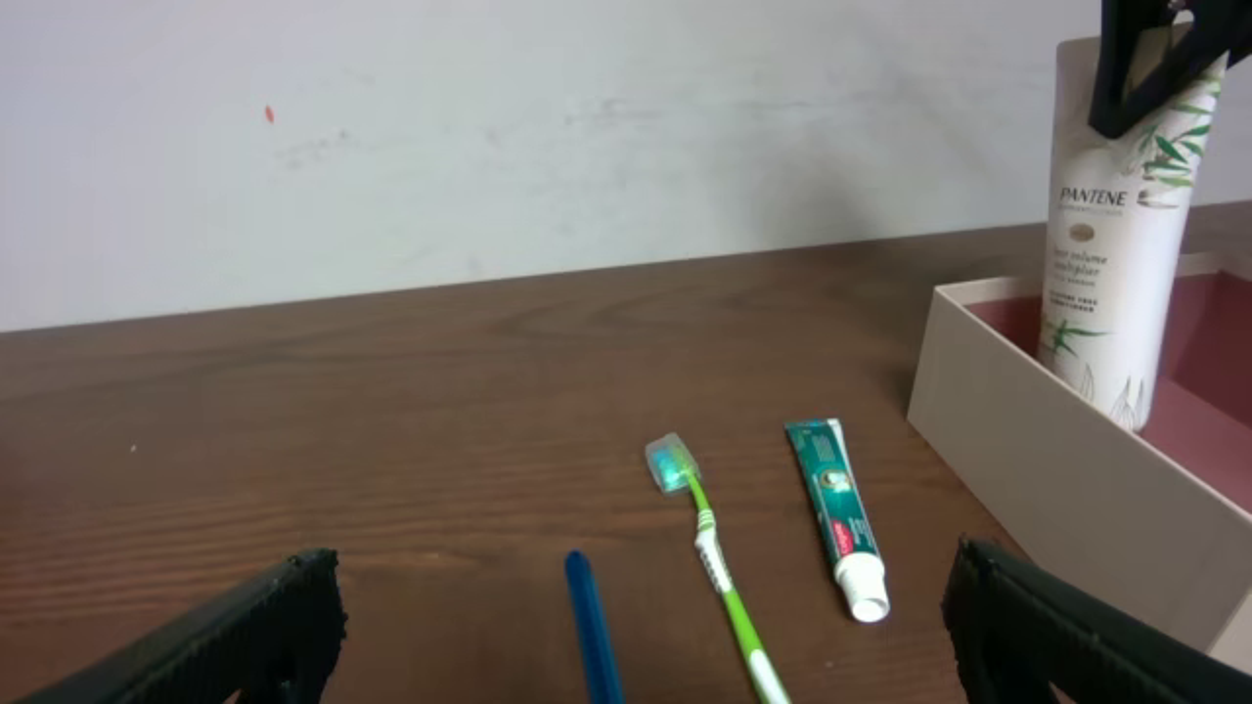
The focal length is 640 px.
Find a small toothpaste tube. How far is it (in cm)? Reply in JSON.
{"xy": [814, 437], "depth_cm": 36.7}
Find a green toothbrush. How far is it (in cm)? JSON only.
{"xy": [671, 462], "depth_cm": 36.3}
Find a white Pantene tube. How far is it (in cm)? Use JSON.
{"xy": [1123, 178], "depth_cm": 26.8}
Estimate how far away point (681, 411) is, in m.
0.422
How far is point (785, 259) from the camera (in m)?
0.628
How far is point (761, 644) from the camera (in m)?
0.274
